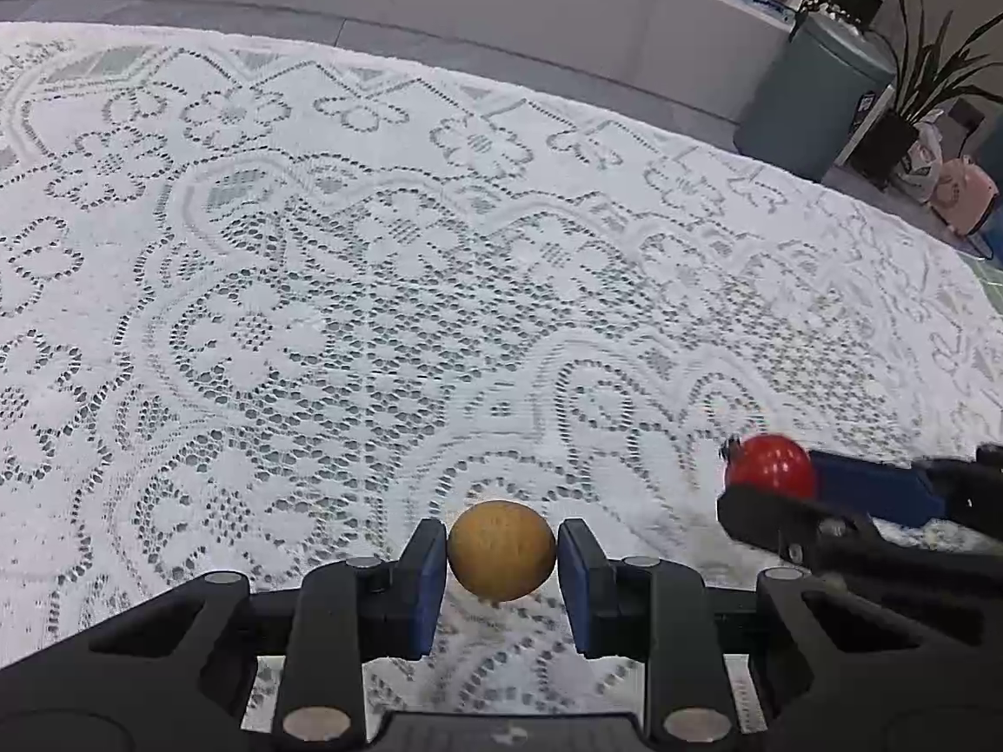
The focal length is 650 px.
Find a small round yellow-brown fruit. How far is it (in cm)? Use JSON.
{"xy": [498, 540], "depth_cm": 14.8}
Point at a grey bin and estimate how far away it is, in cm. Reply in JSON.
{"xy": [798, 121], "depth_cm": 132.2}
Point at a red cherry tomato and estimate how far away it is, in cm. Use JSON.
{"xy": [768, 462], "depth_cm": 19.0}
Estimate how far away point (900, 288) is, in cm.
44.1
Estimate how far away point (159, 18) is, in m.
1.08
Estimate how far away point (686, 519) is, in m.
0.24
